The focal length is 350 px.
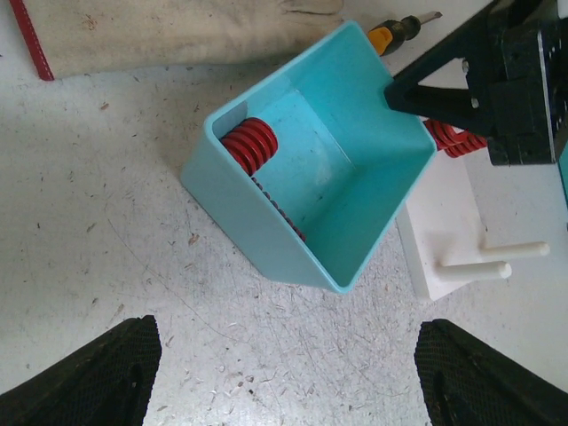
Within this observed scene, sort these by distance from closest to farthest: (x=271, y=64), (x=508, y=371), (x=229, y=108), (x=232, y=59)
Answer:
(x=508, y=371) → (x=229, y=108) → (x=232, y=59) → (x=271, y=64)

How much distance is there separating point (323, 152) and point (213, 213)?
4.40 inches

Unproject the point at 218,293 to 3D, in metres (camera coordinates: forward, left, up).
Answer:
(0.213, 0.044, -0.047)

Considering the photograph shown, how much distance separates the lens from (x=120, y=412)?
0.08 metres

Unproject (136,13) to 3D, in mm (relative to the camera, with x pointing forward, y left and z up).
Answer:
(200, 90, 119)

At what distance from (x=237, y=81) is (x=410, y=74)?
12.1 cm

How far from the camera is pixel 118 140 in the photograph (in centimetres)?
19.8

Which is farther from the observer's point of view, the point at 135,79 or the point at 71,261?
the point at 135,79

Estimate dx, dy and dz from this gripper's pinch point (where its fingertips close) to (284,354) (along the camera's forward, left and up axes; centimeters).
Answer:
(13.4, 0.4, -5.8)

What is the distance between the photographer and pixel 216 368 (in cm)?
20.3

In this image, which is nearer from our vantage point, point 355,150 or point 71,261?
point 71,261

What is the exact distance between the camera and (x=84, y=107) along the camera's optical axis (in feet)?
0.63

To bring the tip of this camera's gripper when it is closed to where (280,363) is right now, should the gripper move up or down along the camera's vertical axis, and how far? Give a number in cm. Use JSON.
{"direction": "down", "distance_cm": 6.2}

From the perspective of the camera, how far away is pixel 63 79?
0.619 feet

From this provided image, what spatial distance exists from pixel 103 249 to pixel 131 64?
0.349ft

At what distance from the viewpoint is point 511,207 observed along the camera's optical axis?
451mm

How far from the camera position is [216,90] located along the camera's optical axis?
0.790 ft

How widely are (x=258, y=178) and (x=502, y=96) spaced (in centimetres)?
15.1

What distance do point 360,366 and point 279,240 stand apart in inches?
5.84

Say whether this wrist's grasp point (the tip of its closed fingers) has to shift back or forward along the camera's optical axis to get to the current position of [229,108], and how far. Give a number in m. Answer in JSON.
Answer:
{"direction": "forward", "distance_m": 0.061}

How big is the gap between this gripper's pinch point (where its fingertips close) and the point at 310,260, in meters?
0.07

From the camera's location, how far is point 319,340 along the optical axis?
24.7cm

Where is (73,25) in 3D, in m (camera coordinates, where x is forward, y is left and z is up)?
(0.181, 0.115, 0.102)

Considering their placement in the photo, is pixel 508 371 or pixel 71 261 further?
pixel 71 261

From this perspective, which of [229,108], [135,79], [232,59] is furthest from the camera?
[232,59]

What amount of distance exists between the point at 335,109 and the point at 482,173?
260 mm

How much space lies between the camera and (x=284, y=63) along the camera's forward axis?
11.17 inches
